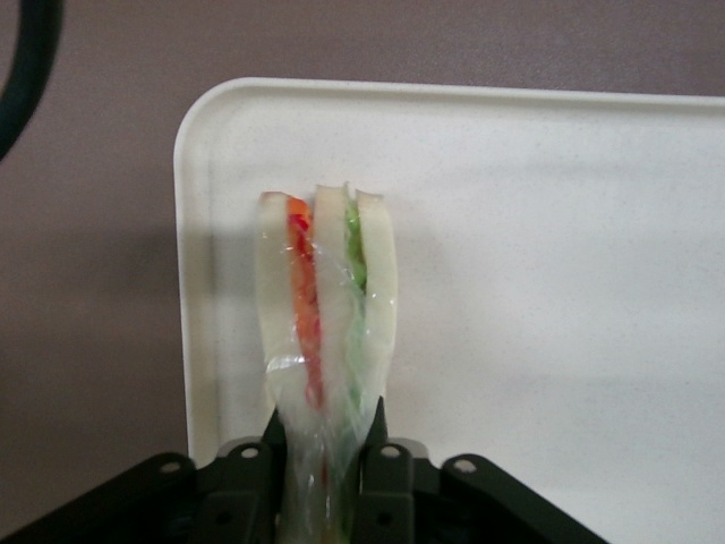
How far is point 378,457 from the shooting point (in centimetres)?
11.5

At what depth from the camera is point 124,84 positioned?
18.6cm

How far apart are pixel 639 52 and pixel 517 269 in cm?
9.7

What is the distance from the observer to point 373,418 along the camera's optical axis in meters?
0.14

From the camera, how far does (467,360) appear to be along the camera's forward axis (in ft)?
0.66

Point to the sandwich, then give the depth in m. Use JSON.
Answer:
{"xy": [326, 329], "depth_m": 0.135}

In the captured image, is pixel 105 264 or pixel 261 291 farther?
pixel 105 264

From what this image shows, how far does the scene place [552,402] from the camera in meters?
0.20

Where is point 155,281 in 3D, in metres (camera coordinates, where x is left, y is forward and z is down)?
(0.098, 0.204, 0.002)

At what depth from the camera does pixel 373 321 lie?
0.14 meters

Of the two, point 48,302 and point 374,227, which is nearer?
point 374,227

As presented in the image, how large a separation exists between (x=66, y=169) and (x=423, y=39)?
0.17 m

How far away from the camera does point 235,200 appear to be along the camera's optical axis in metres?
0.19

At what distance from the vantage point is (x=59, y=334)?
213 millimetres

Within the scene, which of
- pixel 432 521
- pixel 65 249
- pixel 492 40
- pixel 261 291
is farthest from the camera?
pixel 65 249

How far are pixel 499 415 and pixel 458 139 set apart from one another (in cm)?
12.7

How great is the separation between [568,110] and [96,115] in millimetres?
199

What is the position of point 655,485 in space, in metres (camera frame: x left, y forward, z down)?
(-0.140, 0.211, 0.100)
